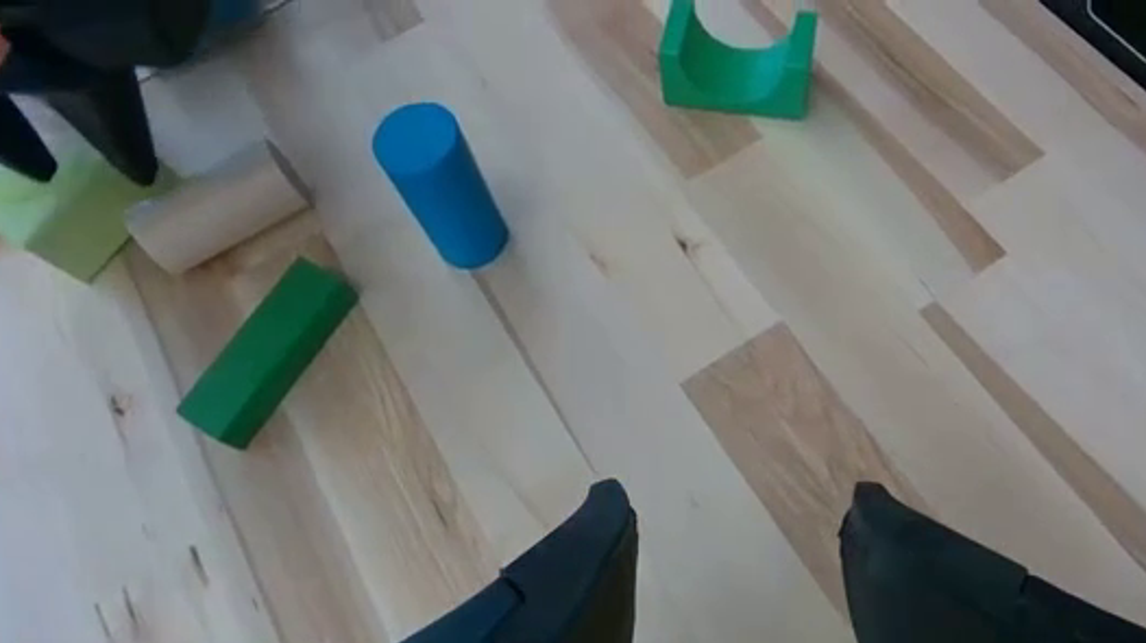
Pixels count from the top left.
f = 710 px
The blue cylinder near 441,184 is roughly 2.8 cm across.
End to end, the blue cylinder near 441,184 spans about 6.5 cm.
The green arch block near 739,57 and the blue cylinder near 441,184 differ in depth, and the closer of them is the blue cylinder.
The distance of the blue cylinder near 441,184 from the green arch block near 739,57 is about 14.2 cm.
